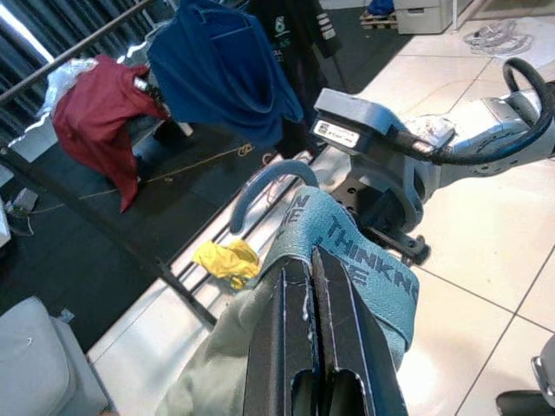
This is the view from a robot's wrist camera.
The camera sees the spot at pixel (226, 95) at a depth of 107.1 cm.
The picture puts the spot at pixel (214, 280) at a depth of 120.1 cm.
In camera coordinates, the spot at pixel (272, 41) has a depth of 101.0 cm.
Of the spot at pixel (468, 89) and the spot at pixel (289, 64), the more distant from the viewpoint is the spot at pixel (468, 89).
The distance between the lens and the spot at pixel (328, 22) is 102.3 cm.
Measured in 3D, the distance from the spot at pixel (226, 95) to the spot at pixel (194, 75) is 11.0 cm.
